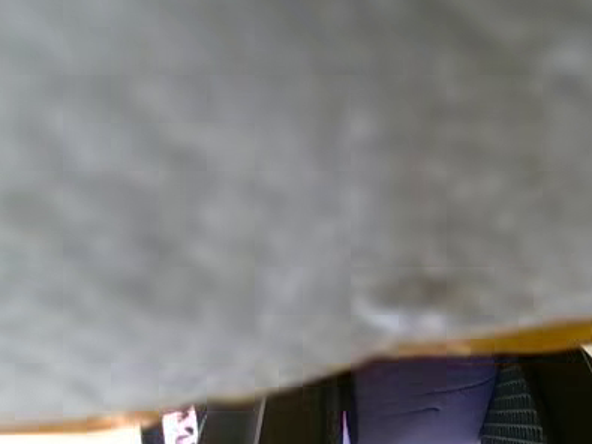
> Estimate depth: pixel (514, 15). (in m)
The depth is 0.042 meters.
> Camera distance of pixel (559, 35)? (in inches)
Around 1.6 inches.
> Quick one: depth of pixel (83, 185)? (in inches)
1.7 inches from the camera.
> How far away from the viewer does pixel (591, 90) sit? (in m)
The depth is 0.043 meters.
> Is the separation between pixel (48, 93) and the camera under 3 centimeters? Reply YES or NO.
NO
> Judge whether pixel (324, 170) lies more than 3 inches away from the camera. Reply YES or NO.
NO
